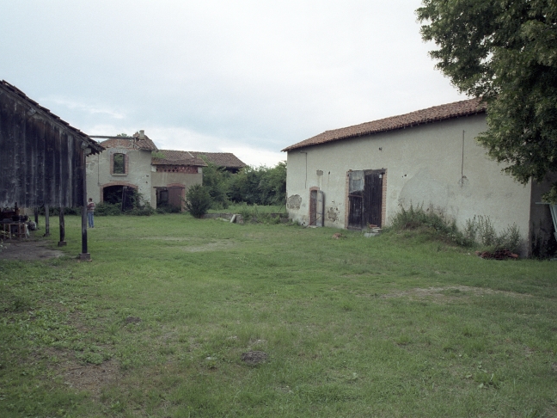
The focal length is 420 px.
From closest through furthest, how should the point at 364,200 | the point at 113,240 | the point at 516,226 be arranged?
the point at 516,226 → the point at 113,240 → the point at 364,200

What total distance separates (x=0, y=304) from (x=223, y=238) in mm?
10049

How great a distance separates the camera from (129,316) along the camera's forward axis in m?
5.96

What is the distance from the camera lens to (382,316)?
20.2 feet

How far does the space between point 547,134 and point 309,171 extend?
16.8 meters

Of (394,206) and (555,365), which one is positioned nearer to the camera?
(555,365)

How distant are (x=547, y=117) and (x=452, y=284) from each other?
3.60m

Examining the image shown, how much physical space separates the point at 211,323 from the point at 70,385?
2.07 meters

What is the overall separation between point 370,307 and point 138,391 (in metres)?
3.87

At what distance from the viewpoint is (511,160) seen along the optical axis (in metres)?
8.78

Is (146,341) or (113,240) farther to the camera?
(113,240)

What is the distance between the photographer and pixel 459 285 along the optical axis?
27.6ft

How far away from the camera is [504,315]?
6200 mm

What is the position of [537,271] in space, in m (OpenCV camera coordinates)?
(6.12, 1.47, 9.75)

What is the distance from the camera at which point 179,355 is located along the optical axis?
15.2 ft

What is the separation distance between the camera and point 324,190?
22.0 meters

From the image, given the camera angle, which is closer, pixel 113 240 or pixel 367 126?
pixel 113 240

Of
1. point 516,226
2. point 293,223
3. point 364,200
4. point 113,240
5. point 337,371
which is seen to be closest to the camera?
point 337,371

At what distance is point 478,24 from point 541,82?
231 cm

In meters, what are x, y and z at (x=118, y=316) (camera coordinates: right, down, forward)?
(-2.29, 1.54, 5.95)

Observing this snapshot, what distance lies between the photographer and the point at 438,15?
947 centimetres

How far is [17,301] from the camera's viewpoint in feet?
20.5

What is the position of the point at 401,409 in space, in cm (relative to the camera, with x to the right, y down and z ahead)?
(106, 173, 357)
